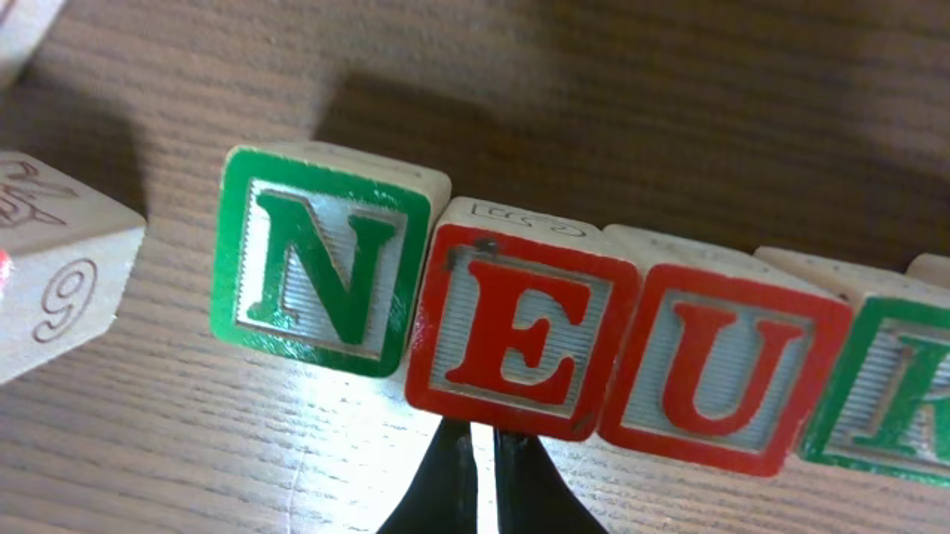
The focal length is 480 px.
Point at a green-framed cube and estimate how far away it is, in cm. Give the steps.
Pixel: (331, 208)
Opposite edges: (219, 228), (419, 278)
Span in pixels = sqrt((419 - 219)^2 + (278 - 228)^2) = 206 px
Real span ≈ 2.8 cm
Depth = focal length * real span / span in pixels = 480 * 2.8 / 206 = 6.5 cm
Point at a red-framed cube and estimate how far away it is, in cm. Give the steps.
Pixel: (529, 284)
Opposite edges: (420, 298), (619, 343)
Span in pixels = sqrt((619 - 420)^2 + (343 - 298)^2) = 204 px
Real span ≈ 2.9 cm
Depth = focal length * real span / span in pixels = 480 * 2.9 / 204 = 6.8 cm
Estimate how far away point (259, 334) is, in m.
0.069
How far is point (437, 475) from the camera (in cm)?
6.6
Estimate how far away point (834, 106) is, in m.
0.089
